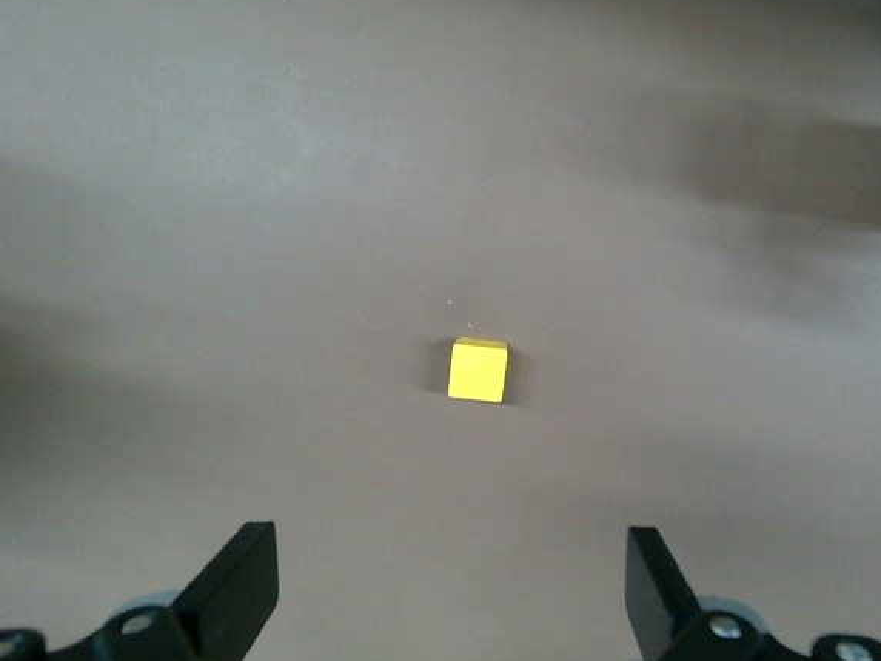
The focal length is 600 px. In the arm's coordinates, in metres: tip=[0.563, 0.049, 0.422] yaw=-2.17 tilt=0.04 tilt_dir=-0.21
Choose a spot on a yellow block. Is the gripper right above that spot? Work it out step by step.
Yellow block: pixel (478, 376)
Where the gripper would land: (487, 359)
Offset right in the image ≈ -0.009 m
Offset up in the image ≈ -0.015 m
Image right, in the arm's axes = (cos(yaw), sin(yaw)) = (cos(-2.17), sin(-2.17)) = (-0.564, -0.826)
Image up, in the arm's axes = (-sin(yaw), cos(yaw)) = (0.826, -0.564)
Move = offset right × image right + offset up × image up = -0.009 × (-0.564, -0.826) + (-0.015) × (0.826, -0.564) = (-0.007, 0.016) m
New position = tip + move = (0.563, 0.049) + (-0.007, 0.016) = (0.556, 0.065) m
Distance to move = √((-0.007)² + 0.016²) = 0.017 m
Lined up (within 0.02 m)? 0.017 < 0.02, so yes
